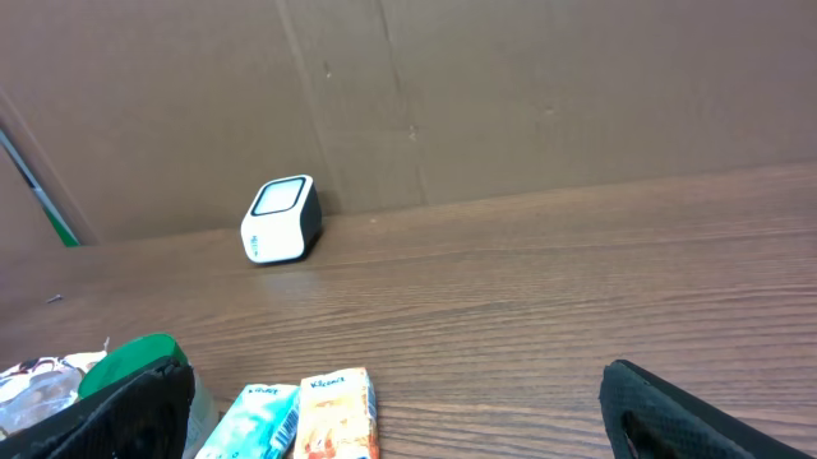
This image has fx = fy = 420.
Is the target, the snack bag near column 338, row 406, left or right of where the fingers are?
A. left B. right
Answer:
A
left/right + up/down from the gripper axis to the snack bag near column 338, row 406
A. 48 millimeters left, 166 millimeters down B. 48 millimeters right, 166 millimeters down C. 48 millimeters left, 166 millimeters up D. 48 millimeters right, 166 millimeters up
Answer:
A
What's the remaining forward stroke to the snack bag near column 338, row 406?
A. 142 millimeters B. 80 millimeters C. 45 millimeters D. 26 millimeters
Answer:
A
